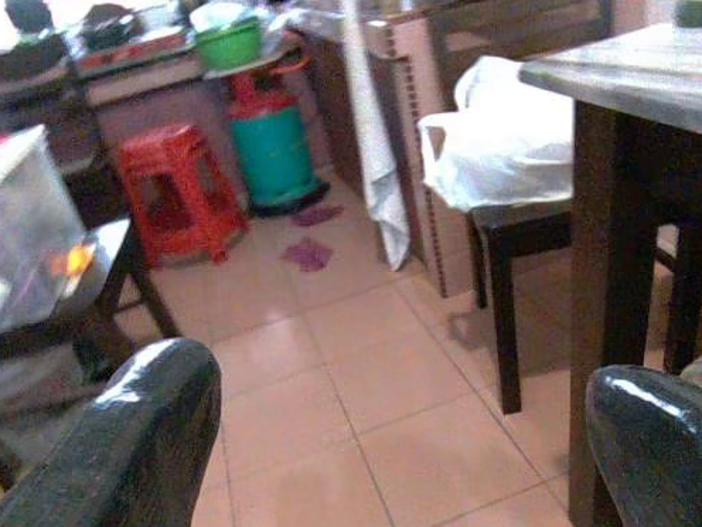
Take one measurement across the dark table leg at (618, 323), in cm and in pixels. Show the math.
Real size ≈ 8.4 cm
Endpoints: (574, 322), (646, 324)
Apparent size = sqrt((646 - 574)^2 + (324 - 322)^2) = 72 px
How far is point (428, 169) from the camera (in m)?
1.016
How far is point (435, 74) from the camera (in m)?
1.215
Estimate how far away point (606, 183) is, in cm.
55.3
